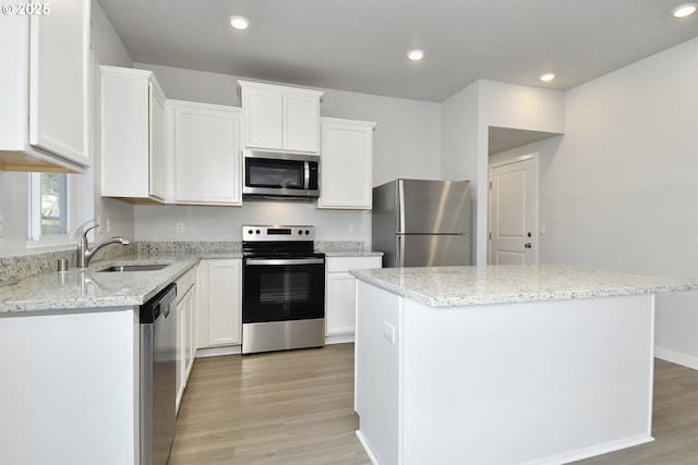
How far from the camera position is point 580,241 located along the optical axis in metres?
3.78

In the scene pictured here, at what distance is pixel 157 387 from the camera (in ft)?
4.63

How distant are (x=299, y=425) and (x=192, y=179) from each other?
7.39ft

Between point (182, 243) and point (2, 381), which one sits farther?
point (182, 243)

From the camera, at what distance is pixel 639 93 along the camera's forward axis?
323 centimetres

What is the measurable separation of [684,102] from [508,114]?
1402mm

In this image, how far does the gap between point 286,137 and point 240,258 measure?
47.9 inches

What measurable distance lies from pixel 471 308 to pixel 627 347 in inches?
37.3

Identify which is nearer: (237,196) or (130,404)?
(130,404)

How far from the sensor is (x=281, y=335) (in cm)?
311

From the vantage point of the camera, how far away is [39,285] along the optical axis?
1357 mm

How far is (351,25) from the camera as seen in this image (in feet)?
8.75

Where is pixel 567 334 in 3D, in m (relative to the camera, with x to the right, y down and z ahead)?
(1.02, 0.48, 1.60)

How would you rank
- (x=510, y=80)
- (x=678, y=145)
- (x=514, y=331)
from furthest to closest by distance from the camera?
(x=510, y=80), (x=678, y=145), (x=514, y=331)

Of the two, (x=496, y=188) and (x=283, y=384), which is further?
(x=496, y=188)

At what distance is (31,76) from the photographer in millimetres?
1066

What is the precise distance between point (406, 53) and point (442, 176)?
5.52ft

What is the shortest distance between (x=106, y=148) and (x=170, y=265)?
96 cm

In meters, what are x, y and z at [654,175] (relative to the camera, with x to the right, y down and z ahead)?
(2.78, -0.52, 3.11)

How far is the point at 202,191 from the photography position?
3.12m

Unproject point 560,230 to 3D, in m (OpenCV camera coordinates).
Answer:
(2.48, -0.03, 4.02)

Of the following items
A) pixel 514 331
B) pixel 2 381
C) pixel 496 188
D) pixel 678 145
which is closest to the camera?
pixel 2 381

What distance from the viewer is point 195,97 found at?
3463mm
